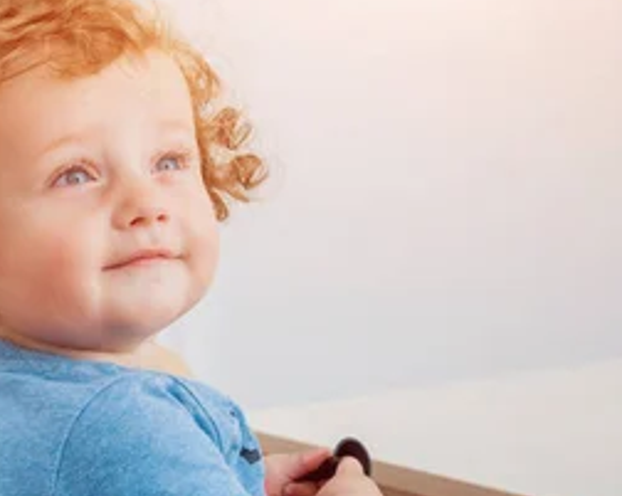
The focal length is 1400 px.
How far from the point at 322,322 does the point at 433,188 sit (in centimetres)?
23

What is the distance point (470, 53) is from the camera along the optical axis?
72.1 inches

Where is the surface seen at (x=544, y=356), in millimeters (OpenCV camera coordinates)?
(305, 144, 1868)

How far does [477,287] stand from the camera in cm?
185

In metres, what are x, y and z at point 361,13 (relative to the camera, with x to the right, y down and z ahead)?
(0.06, -0.29, 1.78)

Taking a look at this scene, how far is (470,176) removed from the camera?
186 centimetres

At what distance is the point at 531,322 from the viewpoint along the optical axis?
1.87 metres

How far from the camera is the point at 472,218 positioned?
184cm

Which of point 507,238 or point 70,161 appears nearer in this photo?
point 70,161

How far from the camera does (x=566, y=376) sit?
1099mm

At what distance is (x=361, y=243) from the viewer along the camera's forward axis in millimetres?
1799

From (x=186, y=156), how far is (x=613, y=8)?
1.29m

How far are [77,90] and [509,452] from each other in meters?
0.39

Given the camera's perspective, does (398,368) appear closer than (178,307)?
No

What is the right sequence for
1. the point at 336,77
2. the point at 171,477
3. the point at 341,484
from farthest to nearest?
the point at 336,77
the point at 341,484
the point at 171,477

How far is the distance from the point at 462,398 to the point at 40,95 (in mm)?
545

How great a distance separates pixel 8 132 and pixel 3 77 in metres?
0.02

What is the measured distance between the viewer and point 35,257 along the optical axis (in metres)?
0.56

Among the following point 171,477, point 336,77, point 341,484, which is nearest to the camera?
point 171,477

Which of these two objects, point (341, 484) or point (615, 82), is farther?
point (615, 82)

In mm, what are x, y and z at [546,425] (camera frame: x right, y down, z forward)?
(152, 115, 916)

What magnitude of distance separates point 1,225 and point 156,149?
0.07 metres

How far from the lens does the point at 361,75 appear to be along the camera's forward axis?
5.85 feet
